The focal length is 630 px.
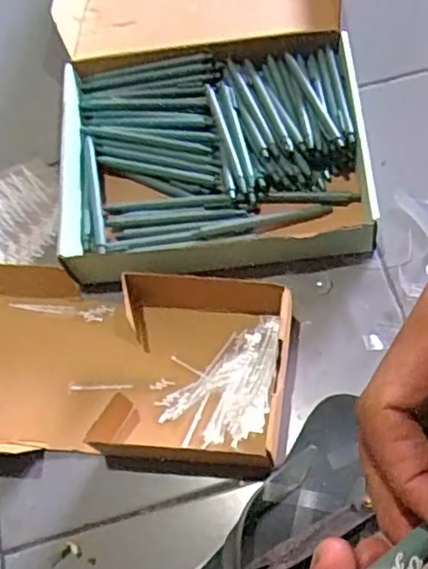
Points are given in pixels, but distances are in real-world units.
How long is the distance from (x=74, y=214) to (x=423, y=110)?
390mm

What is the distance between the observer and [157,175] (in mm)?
692

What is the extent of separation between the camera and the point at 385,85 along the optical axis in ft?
2.344

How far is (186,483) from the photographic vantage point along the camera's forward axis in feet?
1.809

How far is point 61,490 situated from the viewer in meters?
0.564

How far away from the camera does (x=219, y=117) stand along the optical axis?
0.701 m

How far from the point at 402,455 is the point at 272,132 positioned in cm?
52.9

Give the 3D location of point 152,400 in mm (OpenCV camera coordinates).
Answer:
(-55, 109, 588)

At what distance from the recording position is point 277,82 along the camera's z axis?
2.271 feet

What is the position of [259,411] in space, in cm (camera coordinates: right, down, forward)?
(4.3, 11.8, 56.7)

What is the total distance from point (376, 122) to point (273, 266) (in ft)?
0.678

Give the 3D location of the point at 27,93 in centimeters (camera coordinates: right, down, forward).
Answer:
(-20.1, -20.8, 79.3)

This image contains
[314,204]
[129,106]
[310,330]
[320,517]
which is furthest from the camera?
[129,106]

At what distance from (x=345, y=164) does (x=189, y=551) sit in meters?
0.406

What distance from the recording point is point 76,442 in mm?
582

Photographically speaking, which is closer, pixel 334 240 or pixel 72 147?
pixel 334 240

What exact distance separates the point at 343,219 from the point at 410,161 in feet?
0.357

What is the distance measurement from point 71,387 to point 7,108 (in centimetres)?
34.5

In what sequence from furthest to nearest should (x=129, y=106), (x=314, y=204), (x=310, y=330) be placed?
(x=129, y=106)
(x=314, y=204)
(x=310, y=330)

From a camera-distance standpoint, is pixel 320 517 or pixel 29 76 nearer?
pixel 320 517

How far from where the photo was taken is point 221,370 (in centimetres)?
59.0

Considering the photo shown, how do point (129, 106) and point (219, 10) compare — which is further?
point (219, 10)

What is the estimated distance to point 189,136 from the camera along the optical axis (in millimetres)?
702
